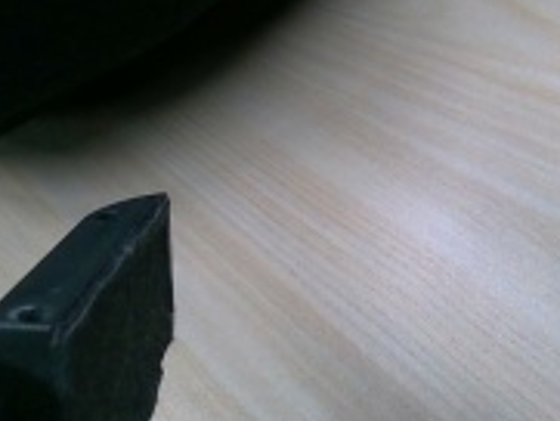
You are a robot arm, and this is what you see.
- proximity winner the spot at (542, 360) vs the spot at (116, 416): The spot at (116, 416)
- estimated depth of the spot at (60, 165): 0.226 metres
- the spot at (202, 190) range from camera: 0.201 metres
- range to the spot at (471, 224): 0.167 metres
- viewer distance to the spot at (391, 212): 0.177 metres
- the spot at (63, 289) depth: 0.073 metres
